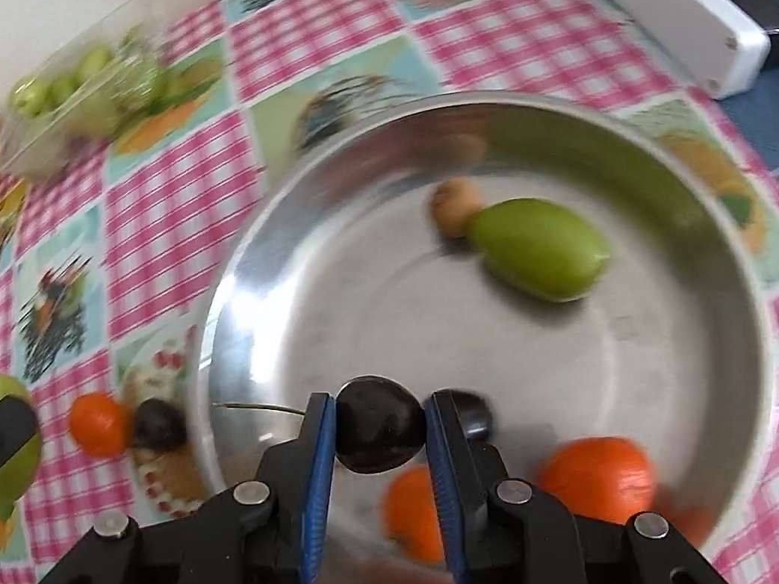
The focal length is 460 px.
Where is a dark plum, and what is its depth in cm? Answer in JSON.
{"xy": [379, 434], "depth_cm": 12.1}
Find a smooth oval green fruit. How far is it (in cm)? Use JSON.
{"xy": [537, 248], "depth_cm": 16.3}
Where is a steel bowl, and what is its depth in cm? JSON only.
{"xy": [742, 299], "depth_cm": 13.3}
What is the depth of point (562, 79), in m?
0.224
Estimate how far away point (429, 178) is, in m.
0.215
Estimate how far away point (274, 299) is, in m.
0.210
